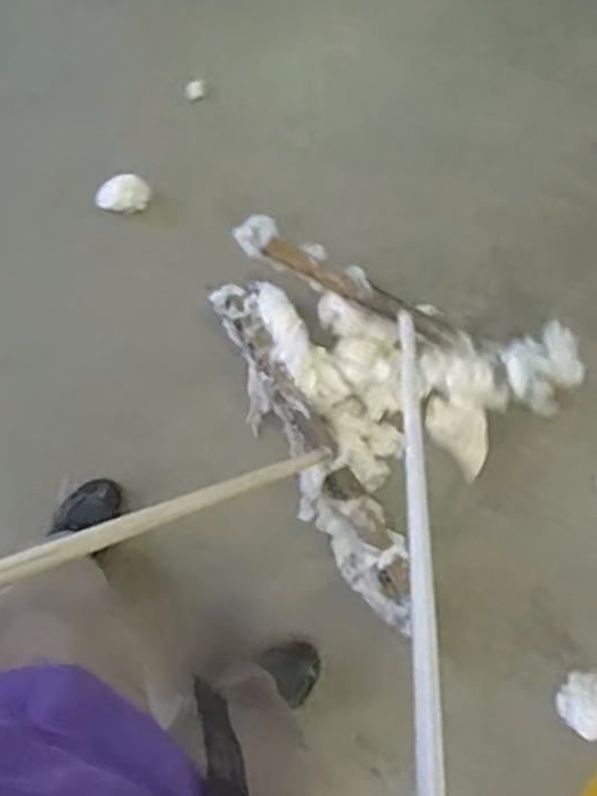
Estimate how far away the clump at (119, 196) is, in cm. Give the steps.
Edge pixels: (95, 194), (152, 194)
Real span ≈ 9.9 cm
Apparent span = 152 − 95 = 57 px
Focal length ≈ 810 px
Distance from the camera = focal length × real span ÷ apparent span = 810 × 9.9 ÷ 57 = 140.7 cm
